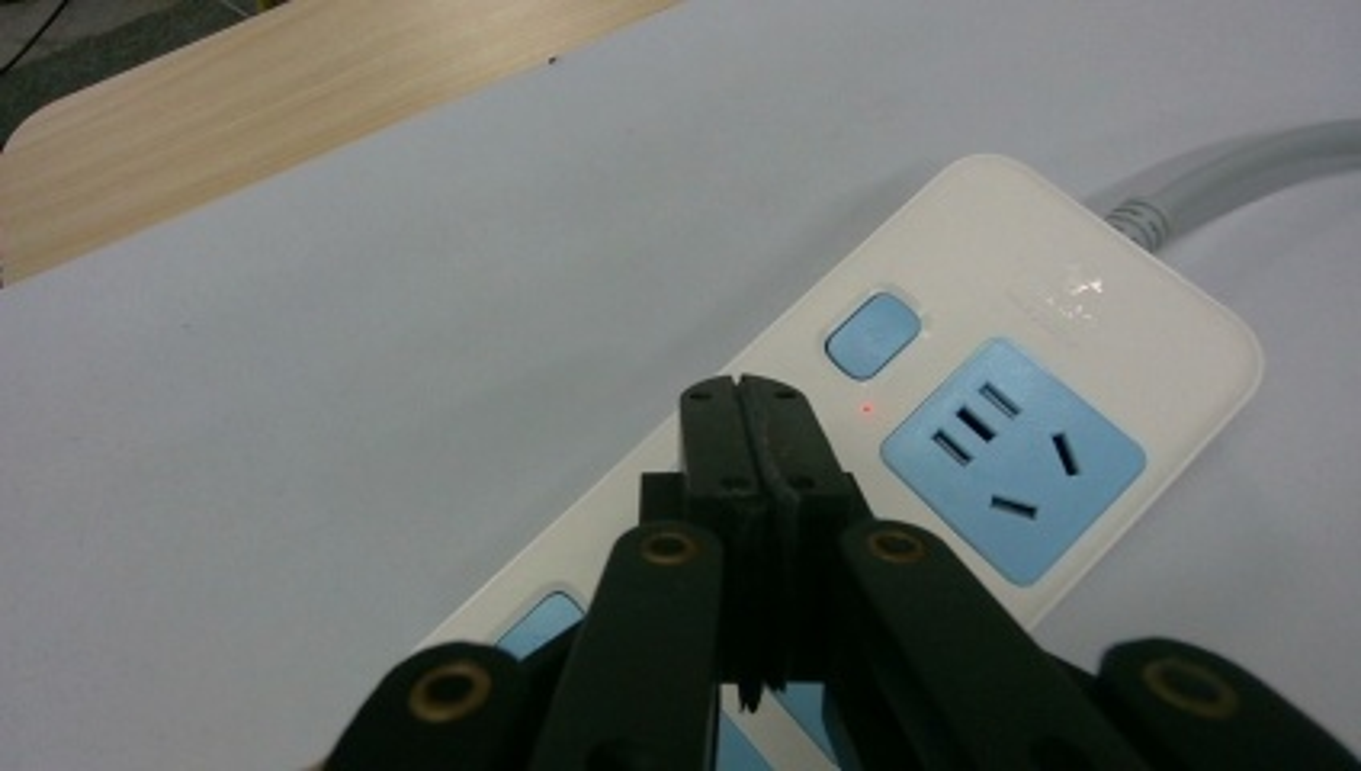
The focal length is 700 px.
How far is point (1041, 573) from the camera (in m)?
0.12
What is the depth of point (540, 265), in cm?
18.5
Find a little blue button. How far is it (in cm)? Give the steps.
Location: (871, 335)
Edge pixels: (840, 368), (906, 302)
Apparent span = sqrt((906 - 840)^2 + (368 - 302)^2) = 93 px
Actual span ≈ 1.9 cm
Distance = focal length * actual span / apparent span = 700 * 1.9 / 93 = 14.3 cm
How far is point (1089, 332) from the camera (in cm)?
12.9
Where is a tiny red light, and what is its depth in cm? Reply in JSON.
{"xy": [868, 406], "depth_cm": 13.0}
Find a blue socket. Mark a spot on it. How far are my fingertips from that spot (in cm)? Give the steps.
Where the fingertips would meet: pixel (740, 432), depth ≈ 11.4 cm
Blue socket: pixel (1015, 460), depth ≈ 12.3 cm
Forward = object depth - fingertip depth = 12.3 - 11.4 = 0.9 cm
Right of the fingertips ≈ 5.0 cm
Down from the fingertips ≈ 0.6 cm
Distance = sqrt(forward^2 + right^2 + down^2) = sqrt(0.9^2 + 5.0^2 + 0.6^2) = 5.1 cm
